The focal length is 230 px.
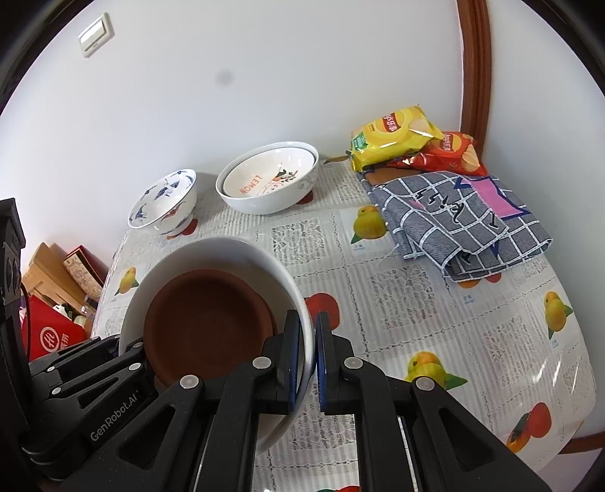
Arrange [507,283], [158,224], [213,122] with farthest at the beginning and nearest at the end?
[213,122]
[158,224]
[507,283]

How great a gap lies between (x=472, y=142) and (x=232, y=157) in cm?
51.3

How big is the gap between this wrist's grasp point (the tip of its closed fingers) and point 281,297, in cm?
2.2

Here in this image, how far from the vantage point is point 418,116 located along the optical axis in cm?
33.0

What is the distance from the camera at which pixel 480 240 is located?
25.8 cm

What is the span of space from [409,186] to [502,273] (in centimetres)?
19.7

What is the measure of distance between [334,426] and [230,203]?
0.35 metres

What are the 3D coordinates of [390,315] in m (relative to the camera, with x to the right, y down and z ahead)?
(0.098, 0.068, 0.260)

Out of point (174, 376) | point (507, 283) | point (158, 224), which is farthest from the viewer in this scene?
point (158, 224)

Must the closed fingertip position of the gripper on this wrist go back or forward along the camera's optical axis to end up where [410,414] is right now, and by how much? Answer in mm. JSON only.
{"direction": "back", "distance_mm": 69}

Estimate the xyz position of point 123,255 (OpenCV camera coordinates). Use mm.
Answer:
(-451, -6, 443)

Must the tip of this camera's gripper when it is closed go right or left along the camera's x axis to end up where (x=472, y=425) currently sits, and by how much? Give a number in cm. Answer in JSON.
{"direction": "right", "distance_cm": 4.8}

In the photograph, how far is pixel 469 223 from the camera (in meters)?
0.28

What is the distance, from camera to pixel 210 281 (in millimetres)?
120

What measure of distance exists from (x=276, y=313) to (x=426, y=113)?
0.58 m

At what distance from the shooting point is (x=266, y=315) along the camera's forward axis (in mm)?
113

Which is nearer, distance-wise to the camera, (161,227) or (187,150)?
(161,227)

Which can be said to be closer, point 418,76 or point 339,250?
point 339,250

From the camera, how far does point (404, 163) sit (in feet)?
1.30

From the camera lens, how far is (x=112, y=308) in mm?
349

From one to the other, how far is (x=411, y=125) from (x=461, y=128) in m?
0.29

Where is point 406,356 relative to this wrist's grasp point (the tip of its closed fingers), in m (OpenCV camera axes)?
(0.108, 0.072, 0.097)

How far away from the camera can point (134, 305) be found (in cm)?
11.7

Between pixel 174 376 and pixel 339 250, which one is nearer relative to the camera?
pixel 174 376

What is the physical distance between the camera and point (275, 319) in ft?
0.40

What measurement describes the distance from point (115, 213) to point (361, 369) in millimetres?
741

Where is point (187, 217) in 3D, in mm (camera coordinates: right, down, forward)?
(-239, -82, 417)
